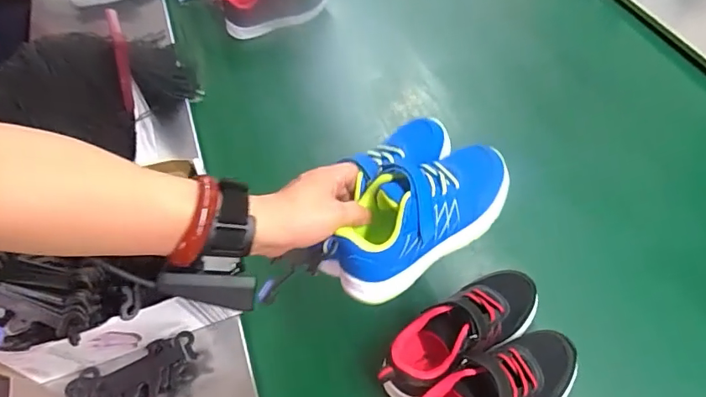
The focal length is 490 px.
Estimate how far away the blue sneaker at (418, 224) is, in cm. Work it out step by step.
Opposite edges: (334, 276), (502, 154)
Actual size across the line of sight ≈ 19.4 cm
Apparent size = √((502 − 334)² + (276 − 154)²) = 208 px
Distance = focal length × actual size ÷ apparent size = 490 × 19.4 ÷ 208 = 45.7 cm
